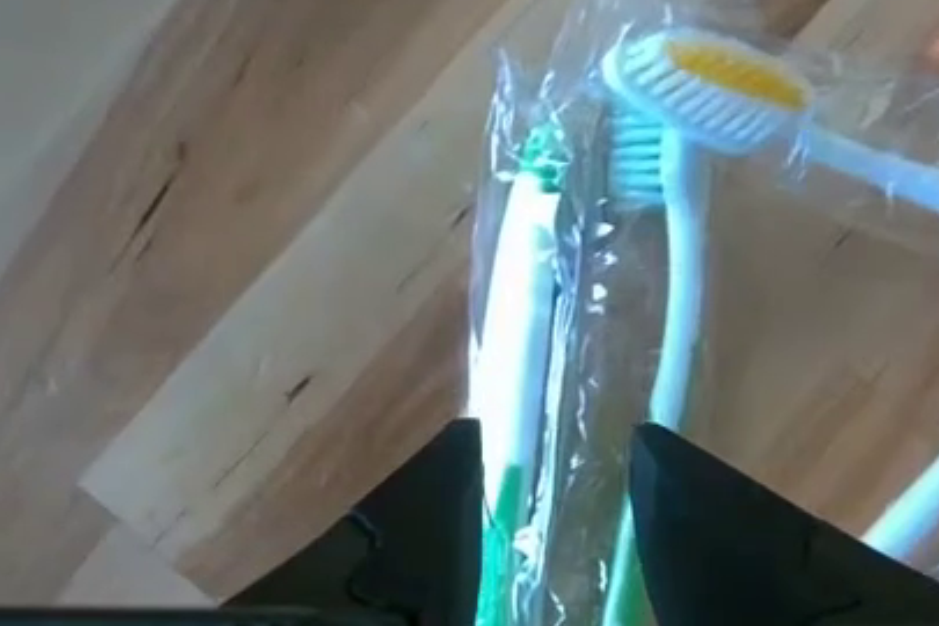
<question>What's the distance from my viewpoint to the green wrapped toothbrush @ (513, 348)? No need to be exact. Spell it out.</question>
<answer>Thirteen centimetres</answer>
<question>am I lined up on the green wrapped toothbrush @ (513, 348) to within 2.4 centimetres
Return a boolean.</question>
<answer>True</answer>
